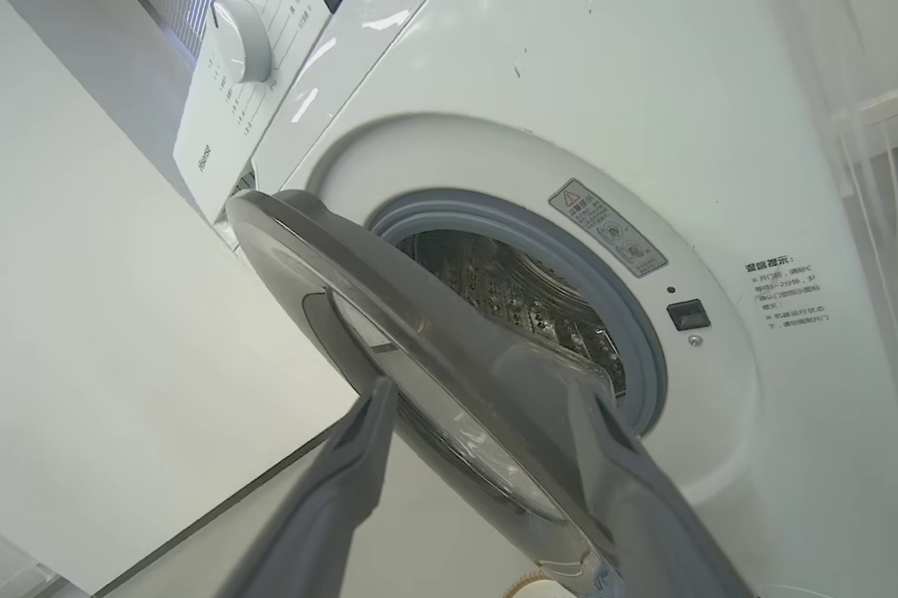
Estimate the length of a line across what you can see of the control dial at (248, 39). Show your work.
Actual size ≈ 3.8 cm
Edge pixels: (215, 43), (268, 37)
Size in pixels = √((268 − 215)² + (43 − 37)²) = 53 px
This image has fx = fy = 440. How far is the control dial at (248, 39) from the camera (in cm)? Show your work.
Depth = focal length × actual size / size in pixels = 440 × 3.8 / 53 = 31.5 cm
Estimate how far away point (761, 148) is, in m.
0.18
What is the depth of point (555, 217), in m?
0.28
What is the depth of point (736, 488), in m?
0.35
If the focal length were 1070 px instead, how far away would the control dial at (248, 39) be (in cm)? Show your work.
Depth = focal length × actual size / size in pixels = 1070 × 3.8 / 53 = 76.7 cm
